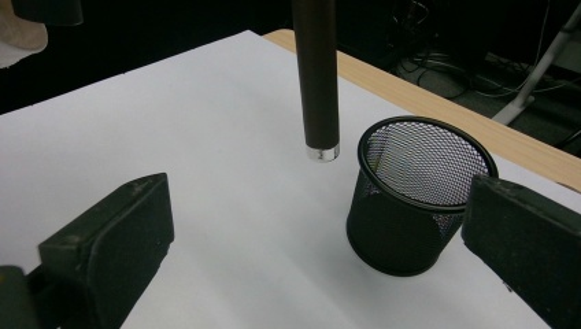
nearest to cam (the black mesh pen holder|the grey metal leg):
the black mesh pen holder
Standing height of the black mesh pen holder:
0.098 m
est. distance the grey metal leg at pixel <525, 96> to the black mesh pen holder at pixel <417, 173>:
1.583 m
